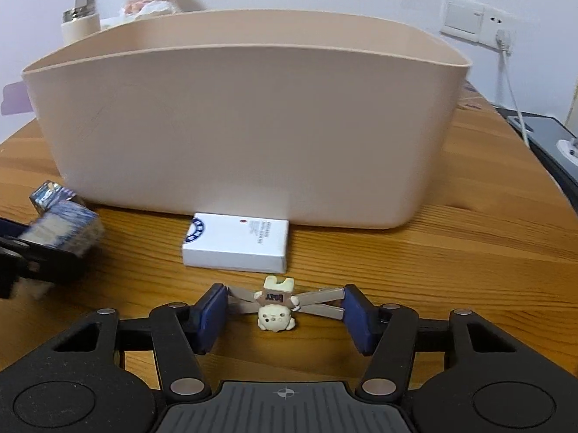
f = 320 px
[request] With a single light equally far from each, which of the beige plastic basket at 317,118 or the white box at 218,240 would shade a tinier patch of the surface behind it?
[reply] the white box
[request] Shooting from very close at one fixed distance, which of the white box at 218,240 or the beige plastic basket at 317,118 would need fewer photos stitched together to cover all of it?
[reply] the white box
